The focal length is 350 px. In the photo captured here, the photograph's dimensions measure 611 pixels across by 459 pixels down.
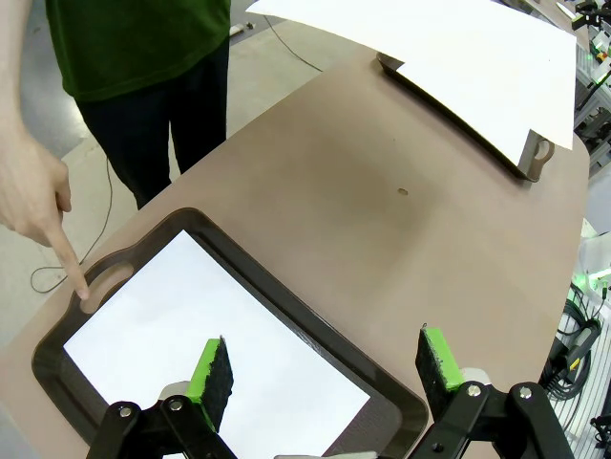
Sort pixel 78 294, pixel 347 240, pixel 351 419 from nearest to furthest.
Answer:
1. pixel 78 294
2. pixel 351 419
3. pixel 347 240

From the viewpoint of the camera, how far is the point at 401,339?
0.406m

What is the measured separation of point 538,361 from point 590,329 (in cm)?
34.1

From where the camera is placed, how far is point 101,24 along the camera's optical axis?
362 millimetres

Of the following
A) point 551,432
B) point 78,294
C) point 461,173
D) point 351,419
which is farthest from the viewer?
point 461,173

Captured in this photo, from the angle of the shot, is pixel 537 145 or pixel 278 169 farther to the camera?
pixel 537 145

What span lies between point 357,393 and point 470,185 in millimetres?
383

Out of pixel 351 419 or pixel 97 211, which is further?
pixel 97 211

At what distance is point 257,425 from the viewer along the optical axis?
13.03 inches

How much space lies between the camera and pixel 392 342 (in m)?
0.403

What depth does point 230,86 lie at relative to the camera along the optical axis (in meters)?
1.681

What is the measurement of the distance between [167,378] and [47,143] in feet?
5.425

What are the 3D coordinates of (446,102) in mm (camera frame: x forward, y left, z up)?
(603, -274, 256)

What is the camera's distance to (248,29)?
6.307ft

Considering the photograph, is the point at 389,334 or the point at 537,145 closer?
the point at 389,334

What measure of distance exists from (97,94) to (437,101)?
0.596 m

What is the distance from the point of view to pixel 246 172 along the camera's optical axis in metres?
0.462

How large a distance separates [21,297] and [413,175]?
1483 millimetres

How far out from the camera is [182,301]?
0.370 meters

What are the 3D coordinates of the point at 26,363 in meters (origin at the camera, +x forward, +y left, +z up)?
(0.300, 0.342, -0.159)

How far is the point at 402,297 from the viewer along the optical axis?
429 millimetres

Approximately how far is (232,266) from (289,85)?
1608 mm

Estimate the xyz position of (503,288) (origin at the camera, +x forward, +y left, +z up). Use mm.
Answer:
(467, -304, -83)
